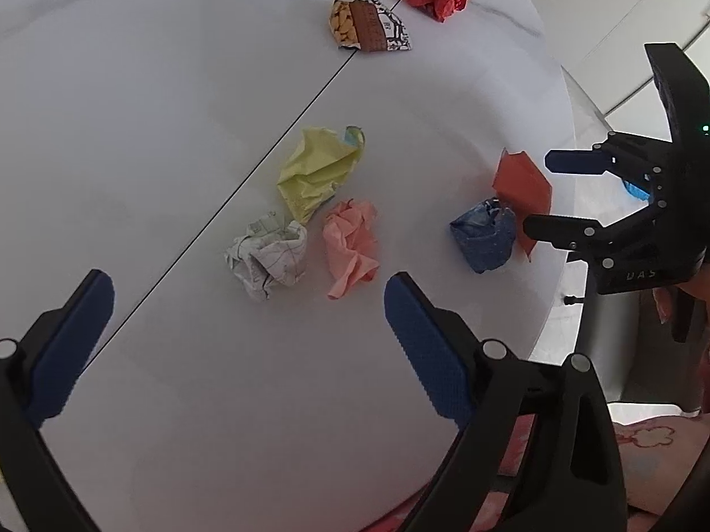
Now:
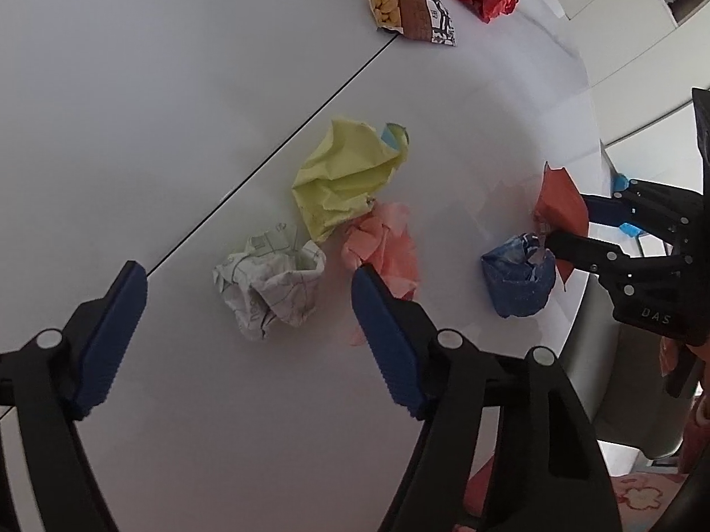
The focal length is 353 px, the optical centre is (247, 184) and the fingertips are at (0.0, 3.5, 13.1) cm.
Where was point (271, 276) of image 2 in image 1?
[264, 246]
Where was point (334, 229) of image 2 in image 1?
[314, 212]
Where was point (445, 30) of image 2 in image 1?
[399, 37]
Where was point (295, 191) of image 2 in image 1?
[280, 186]
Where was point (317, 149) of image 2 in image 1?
[294, 153]
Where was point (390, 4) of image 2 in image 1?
[346, 24]
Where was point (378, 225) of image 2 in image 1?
[356, 214]
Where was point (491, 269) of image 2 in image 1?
[460, 233]
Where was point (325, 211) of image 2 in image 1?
[304, 198]
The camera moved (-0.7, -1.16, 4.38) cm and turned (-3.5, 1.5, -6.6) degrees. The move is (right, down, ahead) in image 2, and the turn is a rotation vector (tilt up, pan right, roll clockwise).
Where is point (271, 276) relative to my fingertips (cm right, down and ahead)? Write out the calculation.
Match in image 1: (264, 246)
Lens distortion: small
Without the rotation = (264, 246) rotated by (3.5, -1.5, 6.6) degrees = (249, 225)
Parallax in y = 225 − 276 = -51 px
Pixels from centre = 225 − 184 = 41 px
Depth = (focal length × move down − pixels from centre × move ahead) / parallax = (353 × (-1.16) − 41 × 4.38) / (-51) = (-409.48 − 179.58) / (-51) = -589.06 / (-51) = 11.6 cm
Right of the camera = (x − centre x) × depth / focal length = (271 − 247) × 11.6 / 353 = 0.8 cm
Down from the camera = (y − centre y) × depth / focal length = (276 − 184) × 11.6 / 353 = 3.0 cm
Offset = (right, down, depth) − fingertips = (0.8, 3.0, 11.6) − (0.0, 3.5, 13.1) = (0.8, -0.5, -1.5) cm
Between the fingers? yes
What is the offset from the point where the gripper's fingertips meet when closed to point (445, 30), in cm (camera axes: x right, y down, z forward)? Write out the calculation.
Match in image 1: (399, 37)
Lens distortion: too large to triangulate
Estimated depth ≈ 19.2 cm
Right of the camera ≈ 13.3 cm
Down from the camera ≈ -10.3 cm
Offset = (right, down, depth) − fingertips = (13.3, -10.3, 19.2) − (0.0, 3.5, 13.1) = (13.3, -13.8, 6.1) cm
Between the fingers? no
